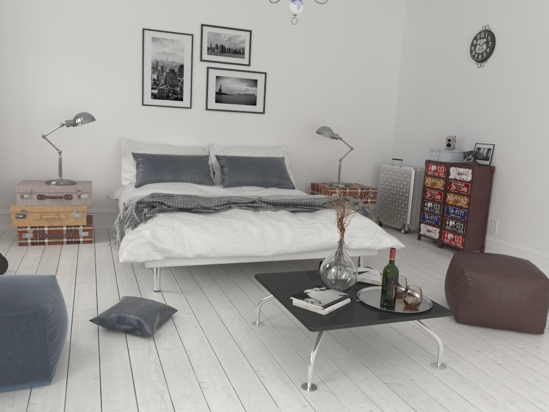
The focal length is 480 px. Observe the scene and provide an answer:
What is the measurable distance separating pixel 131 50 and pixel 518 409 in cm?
472

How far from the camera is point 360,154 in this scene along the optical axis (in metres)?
6.32

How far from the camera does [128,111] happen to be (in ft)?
17.0

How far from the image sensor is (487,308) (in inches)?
118

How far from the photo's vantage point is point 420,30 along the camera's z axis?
5.91 m

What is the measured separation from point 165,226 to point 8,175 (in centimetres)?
257

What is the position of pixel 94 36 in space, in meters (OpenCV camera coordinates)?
(-1.87, -1.76, 4.95)

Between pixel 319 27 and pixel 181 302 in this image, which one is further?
pixel 319 27

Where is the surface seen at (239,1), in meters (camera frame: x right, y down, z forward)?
(-0.40, -2.32, 5.42)

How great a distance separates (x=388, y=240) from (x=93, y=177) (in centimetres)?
326

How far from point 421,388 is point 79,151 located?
4.21 m

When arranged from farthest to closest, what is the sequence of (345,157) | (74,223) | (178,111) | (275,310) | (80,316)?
(345,157)
(178,111)
(74,223)
(275,310)
(80,316)

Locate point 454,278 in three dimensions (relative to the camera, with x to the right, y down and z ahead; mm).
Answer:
(1197, 480, 3163)

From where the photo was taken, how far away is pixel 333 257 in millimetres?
2604

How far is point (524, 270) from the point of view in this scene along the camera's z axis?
9.91ft

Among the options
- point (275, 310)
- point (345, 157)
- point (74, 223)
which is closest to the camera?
point (275, 310)

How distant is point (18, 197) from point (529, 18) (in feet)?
16.4

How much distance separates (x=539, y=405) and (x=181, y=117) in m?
4.38

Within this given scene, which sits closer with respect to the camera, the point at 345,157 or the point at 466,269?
the point at 466,269

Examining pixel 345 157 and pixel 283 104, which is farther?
pixel 345 157

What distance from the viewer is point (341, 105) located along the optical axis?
6.10m

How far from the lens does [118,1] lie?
497cm

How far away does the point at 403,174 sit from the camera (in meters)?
5.81
